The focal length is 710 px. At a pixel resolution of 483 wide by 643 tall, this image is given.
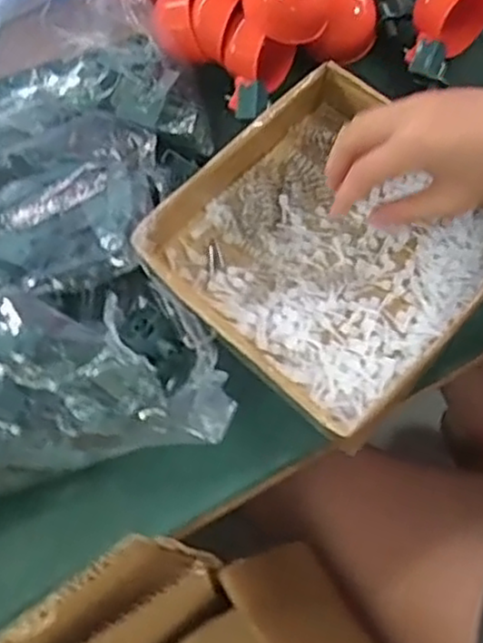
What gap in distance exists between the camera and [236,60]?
0.508m

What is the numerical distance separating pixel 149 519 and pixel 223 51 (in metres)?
0.322

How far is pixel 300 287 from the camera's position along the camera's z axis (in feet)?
1.506

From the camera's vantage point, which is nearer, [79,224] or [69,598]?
[69,598]

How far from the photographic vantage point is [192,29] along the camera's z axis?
500 mm

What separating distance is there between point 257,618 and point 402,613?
0.499ft

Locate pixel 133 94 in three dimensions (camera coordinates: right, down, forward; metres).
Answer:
(-0.078, -0.164, 0.507)

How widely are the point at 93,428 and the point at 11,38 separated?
0.333 metres

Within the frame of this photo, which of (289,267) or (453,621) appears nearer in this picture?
(289,267)

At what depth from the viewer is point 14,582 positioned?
465mm

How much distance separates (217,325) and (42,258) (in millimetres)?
114

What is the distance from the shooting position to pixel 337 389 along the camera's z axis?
431 millimetres

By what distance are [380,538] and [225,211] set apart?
12.19 inches

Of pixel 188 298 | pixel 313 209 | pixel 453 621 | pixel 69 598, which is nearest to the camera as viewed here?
pixel 69 598

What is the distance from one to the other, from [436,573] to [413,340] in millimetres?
254

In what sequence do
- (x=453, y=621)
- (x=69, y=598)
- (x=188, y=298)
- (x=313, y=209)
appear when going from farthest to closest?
(x=453, y=621), (x=313, y=209), (x=188, y=298), (x=69, y=598)

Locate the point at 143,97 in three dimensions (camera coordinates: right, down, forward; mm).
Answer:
(-71, -163, 510)

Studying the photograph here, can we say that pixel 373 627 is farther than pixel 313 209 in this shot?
Yes

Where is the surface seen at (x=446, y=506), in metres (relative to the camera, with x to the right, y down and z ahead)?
(0.173, 0.153, 0.616)

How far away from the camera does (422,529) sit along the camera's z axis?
612 millimetres

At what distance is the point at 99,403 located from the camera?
43.9cm

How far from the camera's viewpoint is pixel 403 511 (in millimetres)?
620

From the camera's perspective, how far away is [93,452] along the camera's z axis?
0.439 m
